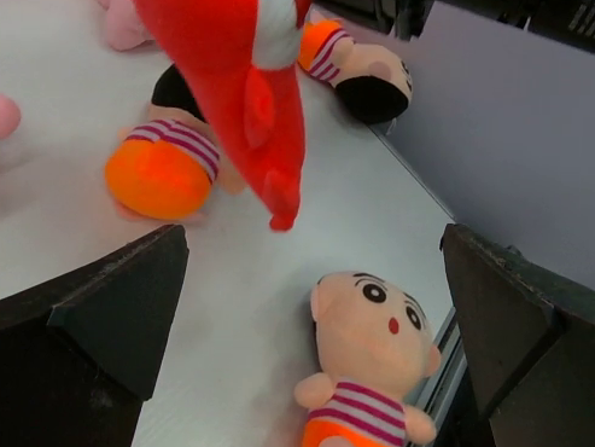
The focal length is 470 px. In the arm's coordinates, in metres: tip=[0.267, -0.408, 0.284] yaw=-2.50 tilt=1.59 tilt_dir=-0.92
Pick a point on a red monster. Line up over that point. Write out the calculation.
Red monster: pixel (226, 18)
Where the gripper would land: (121, 419)
Error right in the picture ≈ -0.041 m (measured parallel to the ground, though from here the point appears right of the landing spot)
Error up in the picture ≈ 0.113 m
Picture right, in the arm's axes = (cos(yaw), sin(yaw)) = (cos(-2.50), sin(-2.50)) = (-0.801, -0.598)
Picture up, in the arm's axes = (-sin(yaw), cos(yaw)) = (0.598, -0.801)
Move = error right · picture right + error up · picture up = -0.041 · (-0.801, -0.598) + 0.113 · (0.598, -0.801) = (0.100, -0.066) m
New position = tip + move = (0.267, -0.408) + (0.100, -0.066) = (0.367, -0.474) m
Distance to move = √(0.100² + (-0.066)²) = 0.120 m
Lined up already (within 0.02 m)? 0.120 ≥ 0.02, so no
